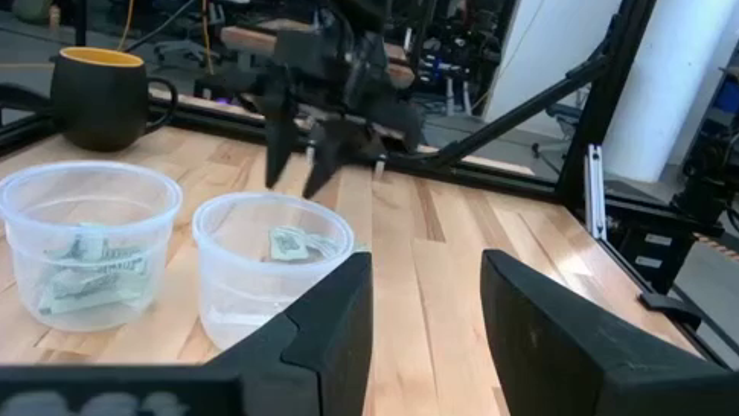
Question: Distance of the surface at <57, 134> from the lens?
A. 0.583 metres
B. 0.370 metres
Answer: A.

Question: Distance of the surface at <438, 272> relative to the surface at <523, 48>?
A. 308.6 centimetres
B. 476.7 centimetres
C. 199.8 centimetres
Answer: A.

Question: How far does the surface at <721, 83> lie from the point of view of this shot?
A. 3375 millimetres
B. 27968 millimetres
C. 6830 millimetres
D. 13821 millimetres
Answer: A.

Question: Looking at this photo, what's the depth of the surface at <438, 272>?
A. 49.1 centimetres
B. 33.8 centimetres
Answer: A.

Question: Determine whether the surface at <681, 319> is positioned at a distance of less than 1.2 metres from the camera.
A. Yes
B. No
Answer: A.

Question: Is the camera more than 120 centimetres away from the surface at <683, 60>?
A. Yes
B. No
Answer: A.

